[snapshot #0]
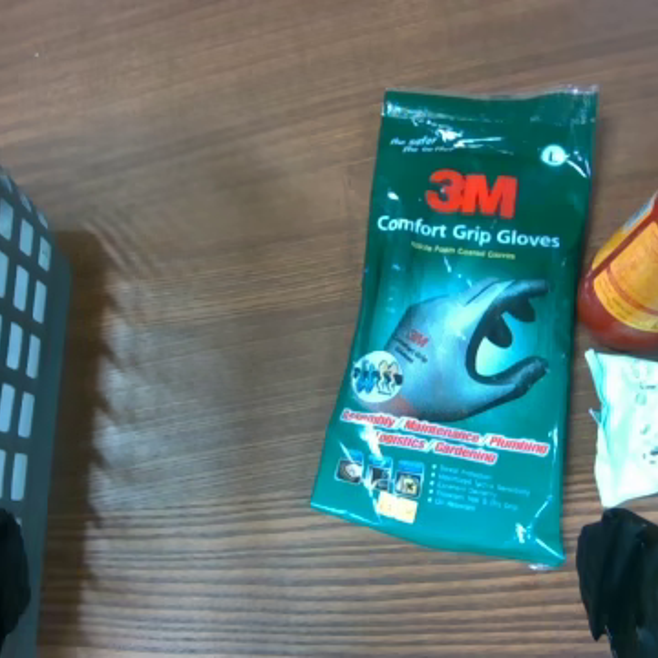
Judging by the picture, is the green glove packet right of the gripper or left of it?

right

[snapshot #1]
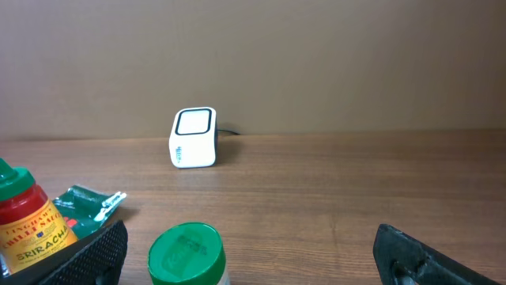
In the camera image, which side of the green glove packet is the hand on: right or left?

right

